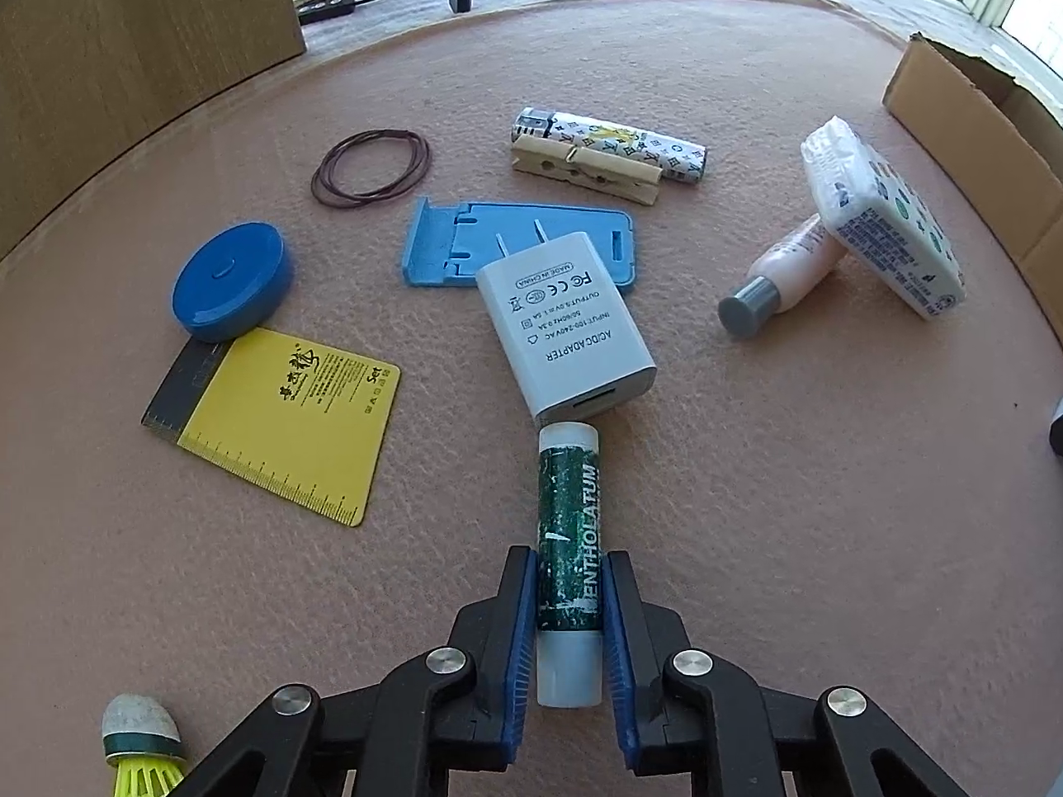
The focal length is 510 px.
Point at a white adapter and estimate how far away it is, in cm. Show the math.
Location: (567, 333)
Edges: (506, 354), (623, 303)
Span in the image = sqrt((623 - 506)**2 + (354 - 303)**2) = 128 px
True span ~ 3.4 cm
Distance from the camera = focal length * true span / span in the image = 510 * 3.4 / 128 = 13.5 cm
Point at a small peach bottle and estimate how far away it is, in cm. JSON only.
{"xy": [805, 255], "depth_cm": 15.4}
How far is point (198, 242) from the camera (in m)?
0.170
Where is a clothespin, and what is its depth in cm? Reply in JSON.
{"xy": [622, 176], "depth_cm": 17.4}
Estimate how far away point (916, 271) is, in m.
0.149
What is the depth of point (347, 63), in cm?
22.9
